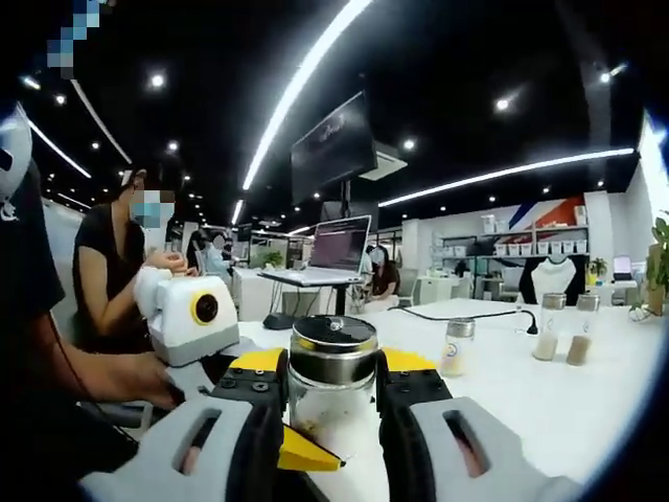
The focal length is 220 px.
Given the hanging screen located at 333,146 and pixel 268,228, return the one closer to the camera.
The hanging screen located at 333,146 is in front.

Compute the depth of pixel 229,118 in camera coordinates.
I'd estimate 257 centimetres.

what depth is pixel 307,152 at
101 centimetres.

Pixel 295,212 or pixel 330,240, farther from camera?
Pixel 295,212, I'd say.

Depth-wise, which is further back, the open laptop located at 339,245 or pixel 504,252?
Farther: pixel 504,252

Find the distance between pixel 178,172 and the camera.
Roughly 401 centimetres.

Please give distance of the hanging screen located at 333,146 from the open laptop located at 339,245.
Approximately 41 centimetres.

